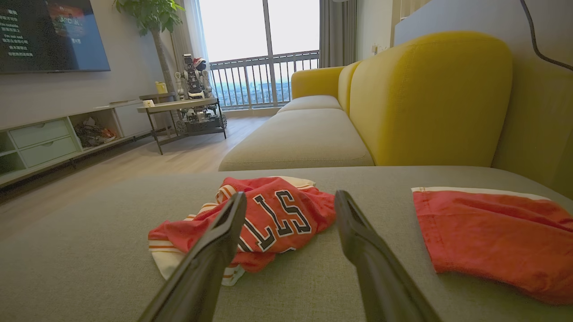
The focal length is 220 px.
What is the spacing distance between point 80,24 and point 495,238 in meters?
3.526

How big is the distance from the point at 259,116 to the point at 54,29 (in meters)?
2.748

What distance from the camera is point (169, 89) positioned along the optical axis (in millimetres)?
3306

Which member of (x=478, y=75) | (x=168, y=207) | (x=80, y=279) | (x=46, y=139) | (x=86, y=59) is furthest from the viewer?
(x=86, y=59)

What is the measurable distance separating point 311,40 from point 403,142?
370.8cm

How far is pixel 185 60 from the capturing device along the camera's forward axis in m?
2.767

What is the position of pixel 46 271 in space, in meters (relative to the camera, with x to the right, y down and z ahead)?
(-0.357, 0.137, 0.308)

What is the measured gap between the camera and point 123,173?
6.038 ft

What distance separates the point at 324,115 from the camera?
1405 mm

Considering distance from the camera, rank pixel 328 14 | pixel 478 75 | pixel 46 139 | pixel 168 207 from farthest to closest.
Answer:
pixel 328 14 → pixel 46 139 → pixel 478 75 → pixel 168 207

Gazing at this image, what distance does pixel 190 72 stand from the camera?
2850mm

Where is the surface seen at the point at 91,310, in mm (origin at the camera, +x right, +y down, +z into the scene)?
(-233, 157, 253)

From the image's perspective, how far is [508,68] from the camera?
52.3 centimetres

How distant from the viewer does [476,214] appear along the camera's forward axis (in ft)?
0.841

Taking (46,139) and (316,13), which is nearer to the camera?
(46,139)

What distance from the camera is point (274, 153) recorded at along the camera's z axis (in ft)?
2.602

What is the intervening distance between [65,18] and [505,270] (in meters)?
3.459

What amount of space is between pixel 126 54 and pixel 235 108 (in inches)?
73.61

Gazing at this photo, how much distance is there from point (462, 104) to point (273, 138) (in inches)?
25.01

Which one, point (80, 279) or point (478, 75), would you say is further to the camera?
point (478, 75)

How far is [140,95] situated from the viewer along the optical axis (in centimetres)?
305.2

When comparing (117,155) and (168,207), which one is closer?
(168,207)

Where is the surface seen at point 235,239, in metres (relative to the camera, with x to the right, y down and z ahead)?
(-0.021, 0.024, 0.089)
